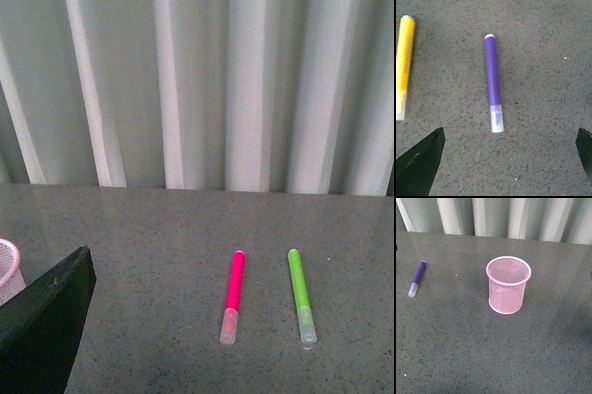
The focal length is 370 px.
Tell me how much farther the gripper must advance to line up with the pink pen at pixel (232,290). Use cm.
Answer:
23.2
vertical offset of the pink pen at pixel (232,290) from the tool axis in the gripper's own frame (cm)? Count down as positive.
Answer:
26.2
